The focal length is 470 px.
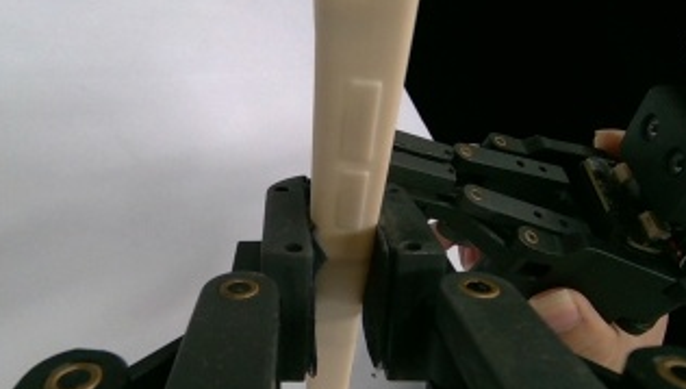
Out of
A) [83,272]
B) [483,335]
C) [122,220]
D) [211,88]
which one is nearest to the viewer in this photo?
[483,335]

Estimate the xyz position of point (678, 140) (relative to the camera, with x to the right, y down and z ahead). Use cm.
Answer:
(12.1, -1.9, 18.2)

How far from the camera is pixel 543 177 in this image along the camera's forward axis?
20.1cm

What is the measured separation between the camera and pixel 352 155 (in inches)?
3.29

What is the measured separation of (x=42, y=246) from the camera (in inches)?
6.60

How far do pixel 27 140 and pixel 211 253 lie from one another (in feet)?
0.312

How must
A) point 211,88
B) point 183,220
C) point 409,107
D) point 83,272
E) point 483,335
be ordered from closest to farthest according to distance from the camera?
point 483,335 → point 83,272 → point 183,220 → point 211,88 → point 409,107

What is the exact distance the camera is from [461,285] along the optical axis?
79 millimetres

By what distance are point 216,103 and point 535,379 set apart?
258 mm

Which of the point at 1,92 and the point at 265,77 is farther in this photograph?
the point at 265,77

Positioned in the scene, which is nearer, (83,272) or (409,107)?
(83,272)

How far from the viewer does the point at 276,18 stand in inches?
15.10

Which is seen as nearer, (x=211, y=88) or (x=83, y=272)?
(x=83, y=272)

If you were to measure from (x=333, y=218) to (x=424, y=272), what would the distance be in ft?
0.066

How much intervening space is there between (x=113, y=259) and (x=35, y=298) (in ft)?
0.115

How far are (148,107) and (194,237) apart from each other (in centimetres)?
7.3

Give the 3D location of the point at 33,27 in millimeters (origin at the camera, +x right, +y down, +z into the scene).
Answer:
(-139, -76, 204)

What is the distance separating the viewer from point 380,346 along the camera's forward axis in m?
0.089

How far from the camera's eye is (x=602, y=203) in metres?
0.191

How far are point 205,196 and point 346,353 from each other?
0.155m

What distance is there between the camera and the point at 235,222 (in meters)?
0.254

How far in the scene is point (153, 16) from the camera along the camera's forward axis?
0.269m

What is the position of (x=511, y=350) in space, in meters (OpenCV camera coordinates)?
(0.022, 0.020, 0.062)
